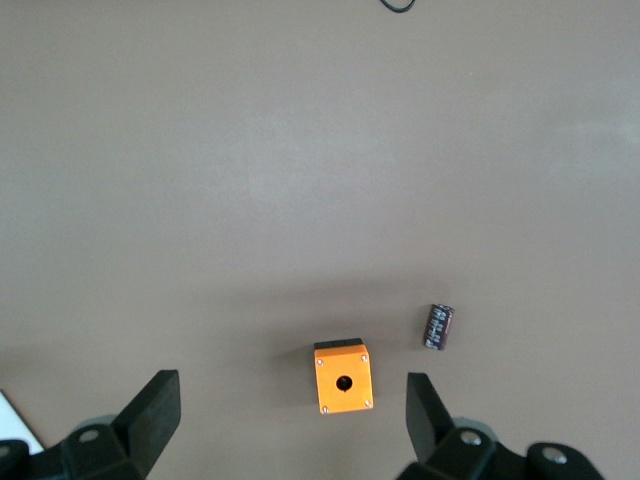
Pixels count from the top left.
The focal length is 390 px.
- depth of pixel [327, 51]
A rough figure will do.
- 54 centimeters.
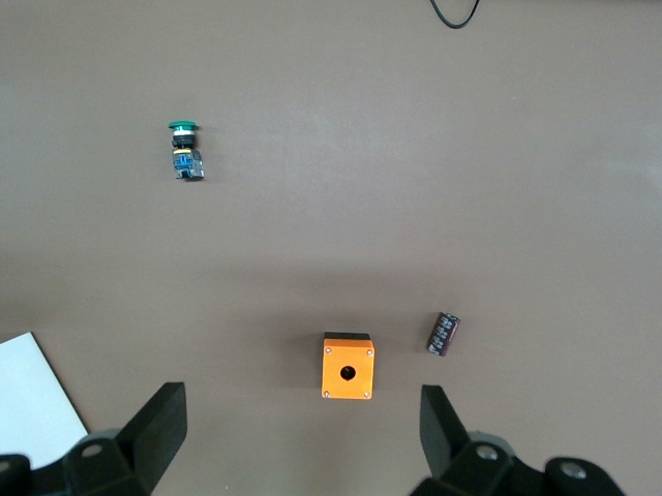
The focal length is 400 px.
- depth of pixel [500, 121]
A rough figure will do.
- 59 centimeters.
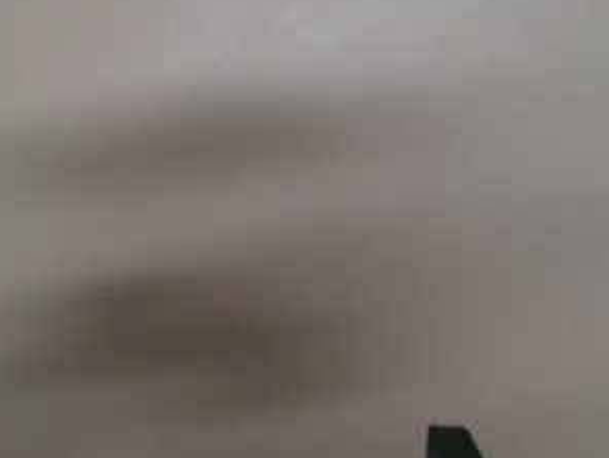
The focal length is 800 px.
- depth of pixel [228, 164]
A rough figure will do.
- 30 centimeters.
